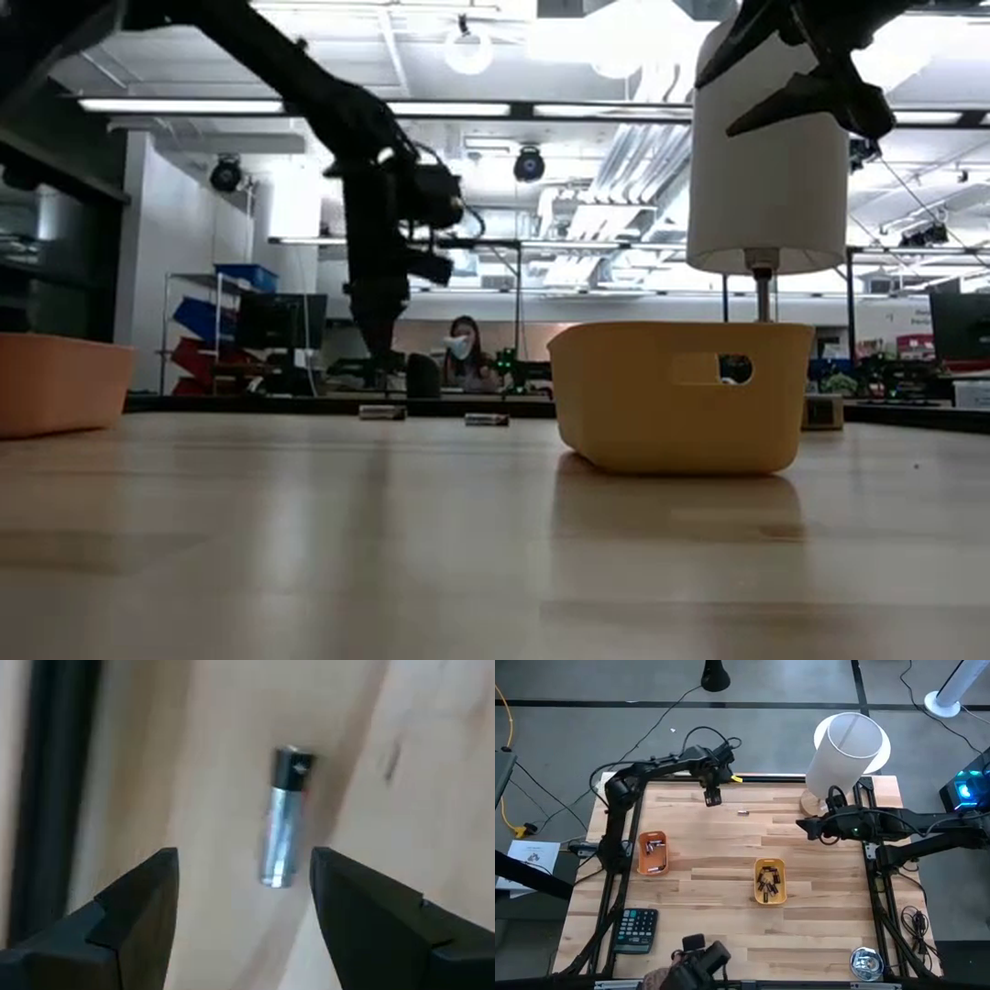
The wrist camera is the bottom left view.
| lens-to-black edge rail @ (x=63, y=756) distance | 14 cm |
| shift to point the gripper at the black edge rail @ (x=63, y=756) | Left: 6 cm, up: 2 cm |
